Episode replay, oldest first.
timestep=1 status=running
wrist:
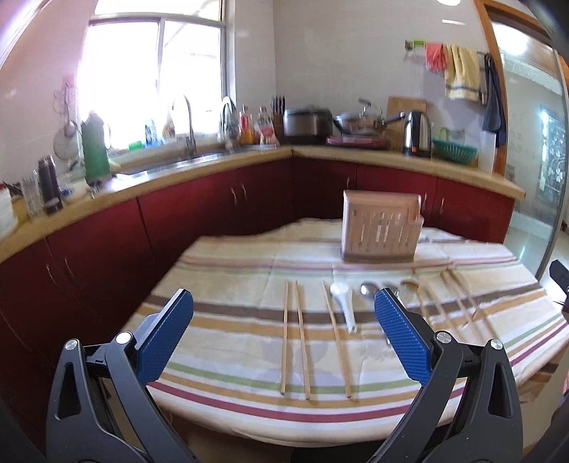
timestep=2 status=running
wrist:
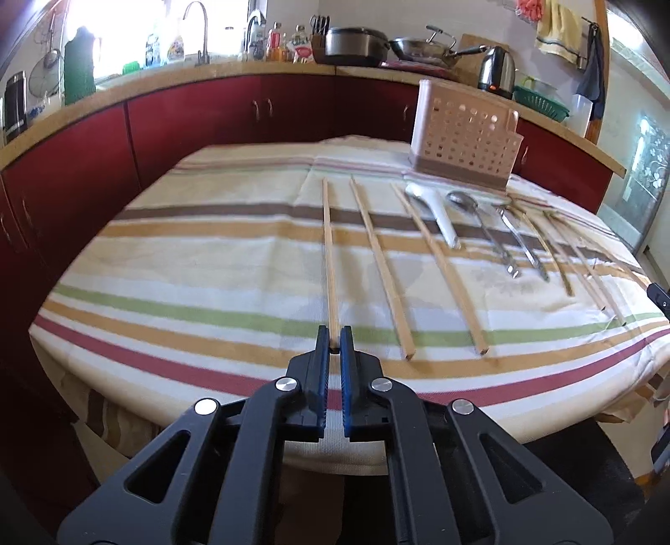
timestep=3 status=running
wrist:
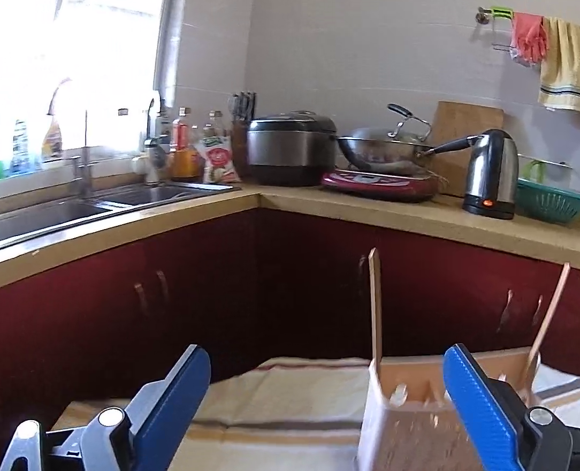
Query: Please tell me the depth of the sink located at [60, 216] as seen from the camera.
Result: around 784 mm
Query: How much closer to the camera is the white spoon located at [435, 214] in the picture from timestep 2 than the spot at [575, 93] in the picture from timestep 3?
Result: 455 mm
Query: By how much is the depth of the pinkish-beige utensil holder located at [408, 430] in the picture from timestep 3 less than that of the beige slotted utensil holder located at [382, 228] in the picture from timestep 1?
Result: 213 mm
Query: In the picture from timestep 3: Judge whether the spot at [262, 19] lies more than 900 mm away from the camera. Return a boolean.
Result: true
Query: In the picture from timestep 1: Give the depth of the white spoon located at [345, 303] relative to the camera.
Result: around 350 mm
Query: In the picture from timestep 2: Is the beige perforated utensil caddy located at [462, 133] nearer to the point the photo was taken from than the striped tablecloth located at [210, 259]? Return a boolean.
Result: false
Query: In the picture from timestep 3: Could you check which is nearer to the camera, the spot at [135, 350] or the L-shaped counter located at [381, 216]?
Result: the spot at [135, 350]
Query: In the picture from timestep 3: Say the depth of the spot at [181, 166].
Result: around 1146 mm
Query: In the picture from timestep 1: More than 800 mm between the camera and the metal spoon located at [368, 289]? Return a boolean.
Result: false
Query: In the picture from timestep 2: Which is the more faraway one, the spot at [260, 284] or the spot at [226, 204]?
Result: the spot at [226, 204]
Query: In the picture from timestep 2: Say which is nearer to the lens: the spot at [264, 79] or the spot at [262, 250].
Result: the spot at [262, 250]
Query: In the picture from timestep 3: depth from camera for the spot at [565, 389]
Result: around 363 mm
